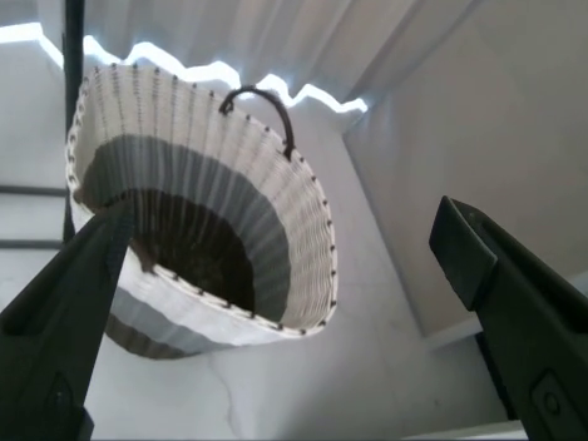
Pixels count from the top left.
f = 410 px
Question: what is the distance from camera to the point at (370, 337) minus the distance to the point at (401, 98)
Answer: -22.0cm

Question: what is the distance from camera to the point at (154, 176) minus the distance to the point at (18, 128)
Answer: -15.4cm

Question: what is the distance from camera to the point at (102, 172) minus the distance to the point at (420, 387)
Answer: -42.6cm

